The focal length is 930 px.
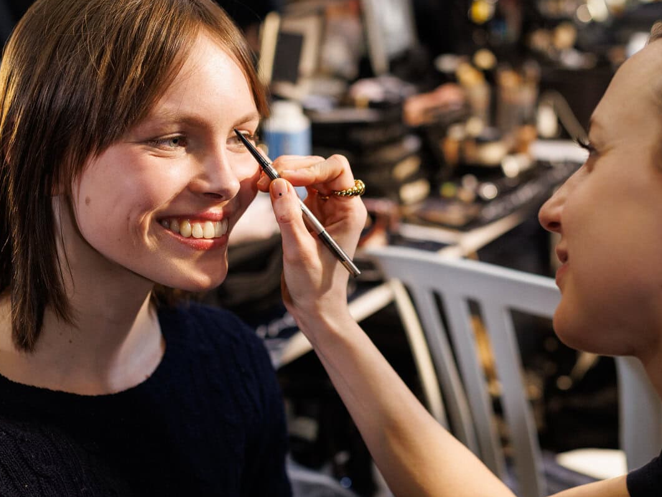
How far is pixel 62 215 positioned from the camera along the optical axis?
0.93 meters

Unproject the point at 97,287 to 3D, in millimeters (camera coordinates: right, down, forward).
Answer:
(-235, 40, 965)

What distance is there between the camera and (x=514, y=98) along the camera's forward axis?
2.66 meters

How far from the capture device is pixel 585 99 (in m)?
2.87

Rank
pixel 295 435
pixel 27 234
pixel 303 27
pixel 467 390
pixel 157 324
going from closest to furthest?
pixel 27 234, pixel 157 324, pixel 467 390, pixel 295 435, pixel 303 27

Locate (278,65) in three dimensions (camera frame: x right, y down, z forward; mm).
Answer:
(-126, -446, 2291)

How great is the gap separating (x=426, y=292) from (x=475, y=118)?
3.60ft

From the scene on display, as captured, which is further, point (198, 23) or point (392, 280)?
point (392, 280)

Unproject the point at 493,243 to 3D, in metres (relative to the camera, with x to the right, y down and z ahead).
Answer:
(0.48, -0.02, 2.70)

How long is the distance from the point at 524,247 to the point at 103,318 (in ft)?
6.73

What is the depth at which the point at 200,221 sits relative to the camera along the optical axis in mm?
943

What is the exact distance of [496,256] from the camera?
107 inches

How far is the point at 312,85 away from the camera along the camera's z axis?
2.65 meters

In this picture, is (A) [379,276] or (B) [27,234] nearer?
(B) [27,234]

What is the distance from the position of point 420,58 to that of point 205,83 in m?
2.05

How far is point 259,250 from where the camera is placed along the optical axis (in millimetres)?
1672

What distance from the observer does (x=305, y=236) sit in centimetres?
101

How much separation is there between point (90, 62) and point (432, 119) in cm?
155

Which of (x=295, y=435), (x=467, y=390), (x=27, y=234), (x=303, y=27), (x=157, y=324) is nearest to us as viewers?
(x=27, y=234)

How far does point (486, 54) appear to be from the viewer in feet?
9.51

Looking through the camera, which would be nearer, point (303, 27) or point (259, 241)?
point (259, 241)

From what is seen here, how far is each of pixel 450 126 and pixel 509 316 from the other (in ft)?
3.47

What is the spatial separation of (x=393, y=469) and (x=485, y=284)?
499 mm
